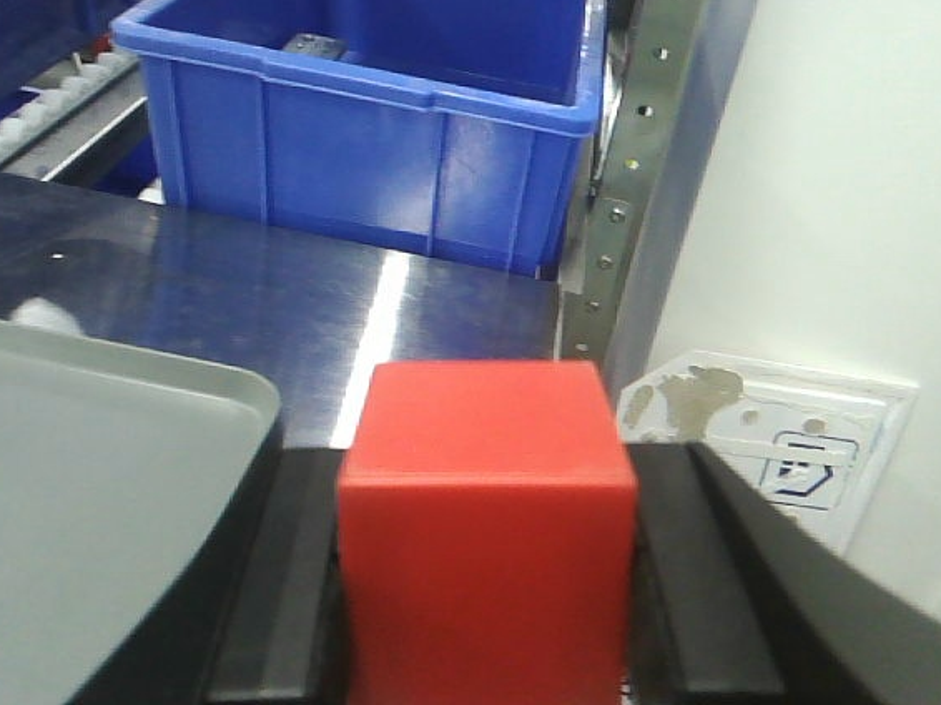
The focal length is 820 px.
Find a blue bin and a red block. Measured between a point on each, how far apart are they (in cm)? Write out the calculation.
Blue bin: pixel (433, 143), depth ~ 60.1 cm
Red block: pixel (487, 488), depth ~ 8.6 cm
Difference across the image ~ 12.5 cm
Depth difference = 60.1 - 8.6 = 51.5 cm
Total distance = sqrt(difference across the image**2 + depth difference**2) = sqrt(12.5**2 + 51.5**2) = 53.0 cm
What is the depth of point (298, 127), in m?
0.607
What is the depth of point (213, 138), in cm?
62.3
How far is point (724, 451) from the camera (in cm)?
91.7
